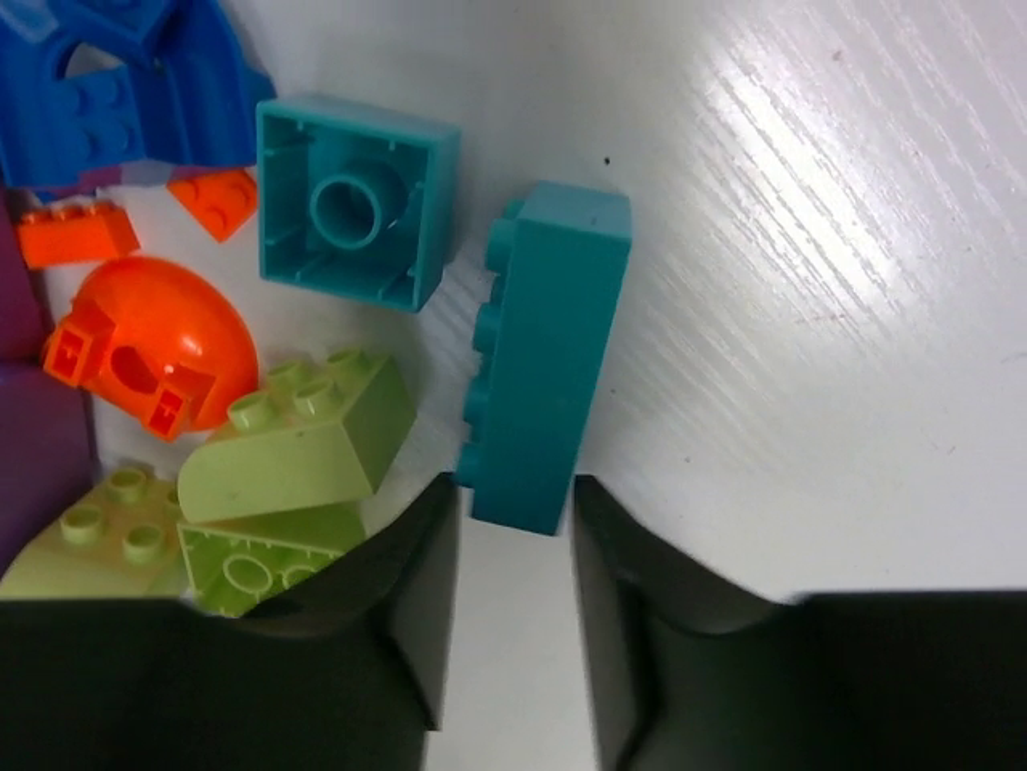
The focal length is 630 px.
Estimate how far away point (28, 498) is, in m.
0.15
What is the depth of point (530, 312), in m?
0.11
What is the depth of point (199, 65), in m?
0.11
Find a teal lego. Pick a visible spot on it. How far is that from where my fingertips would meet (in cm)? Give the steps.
Where the fingertips would meet: pixel (513, 485), depth ≈ 14.9 cm
Teal lego: pixel (562, 241), depth ≈ 10.5 cm
Forward = object depth − fingertip depth = 10.5 − 14.9 = -4.4 cm
Right of the fingertips ≈ 0.9 cm
Down from the fingertips ≈ -4.7 cm
Total distance = √(forward² + right² + down²) = √((-4.4)² + 0.9² + (-4.7)²) = 6.5 cm
